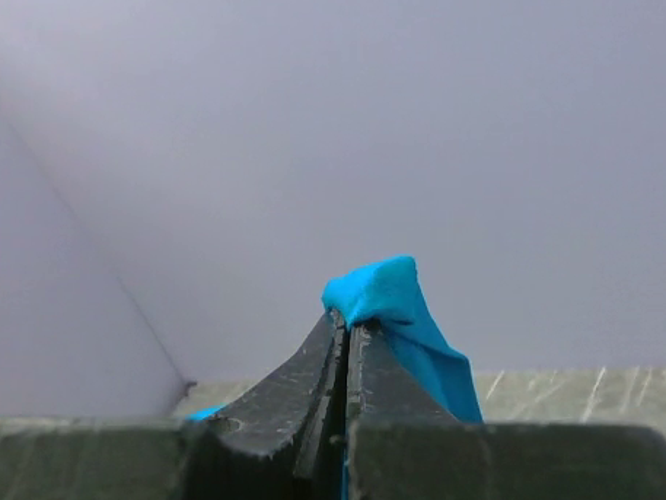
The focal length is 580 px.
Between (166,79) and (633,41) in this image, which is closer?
(633,41)

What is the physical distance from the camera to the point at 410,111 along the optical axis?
70.8 cm

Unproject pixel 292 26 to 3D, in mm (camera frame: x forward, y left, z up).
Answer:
(706, 49, 274)

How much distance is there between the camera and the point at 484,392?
0.86 meters

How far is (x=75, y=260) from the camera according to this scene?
1.05m

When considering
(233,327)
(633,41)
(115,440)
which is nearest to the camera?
(115,440)

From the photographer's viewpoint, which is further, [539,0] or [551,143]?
[551,143]

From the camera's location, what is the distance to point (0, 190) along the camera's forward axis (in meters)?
0.95

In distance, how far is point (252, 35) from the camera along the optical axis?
28.80 inches

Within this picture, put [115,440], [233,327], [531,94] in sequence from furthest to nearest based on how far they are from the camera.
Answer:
[233,327], [531,94], [115,440]

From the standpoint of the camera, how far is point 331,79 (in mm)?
725

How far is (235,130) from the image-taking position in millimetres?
822

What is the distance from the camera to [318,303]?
0.96 meters

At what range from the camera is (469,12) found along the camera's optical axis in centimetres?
61.8

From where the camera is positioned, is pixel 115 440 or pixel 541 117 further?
pixel 541 117

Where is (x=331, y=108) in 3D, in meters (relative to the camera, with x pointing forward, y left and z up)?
(0.748, 0.001, 0.184)

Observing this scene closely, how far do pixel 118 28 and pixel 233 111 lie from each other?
0.19m

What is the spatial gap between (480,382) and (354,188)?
362 millimetres

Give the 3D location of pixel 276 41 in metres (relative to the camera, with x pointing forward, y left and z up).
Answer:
(0.725, 0.071, 0.263)

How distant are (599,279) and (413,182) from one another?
0.28 meters

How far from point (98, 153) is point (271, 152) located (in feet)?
1.05

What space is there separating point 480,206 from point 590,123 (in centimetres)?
17.4

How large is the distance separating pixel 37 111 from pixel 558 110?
796 millimetres
